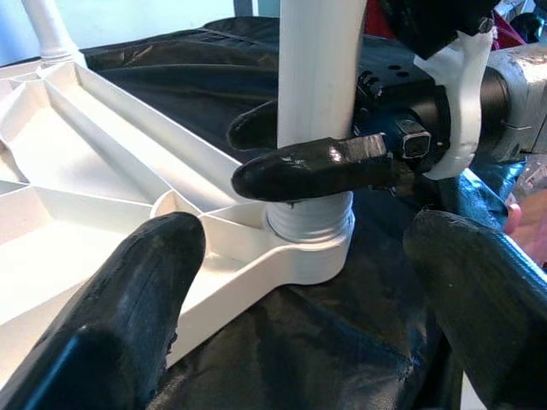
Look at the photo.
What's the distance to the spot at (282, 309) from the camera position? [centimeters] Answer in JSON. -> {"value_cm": 17.8}
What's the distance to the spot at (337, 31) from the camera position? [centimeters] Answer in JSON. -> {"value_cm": 12.5}
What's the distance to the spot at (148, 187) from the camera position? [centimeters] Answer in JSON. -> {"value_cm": 24.1}
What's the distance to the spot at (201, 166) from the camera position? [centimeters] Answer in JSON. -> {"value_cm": 26.0}
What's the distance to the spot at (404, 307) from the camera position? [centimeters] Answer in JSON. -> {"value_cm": 17.7}
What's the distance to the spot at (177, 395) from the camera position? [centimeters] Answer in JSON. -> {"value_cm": 14.8}
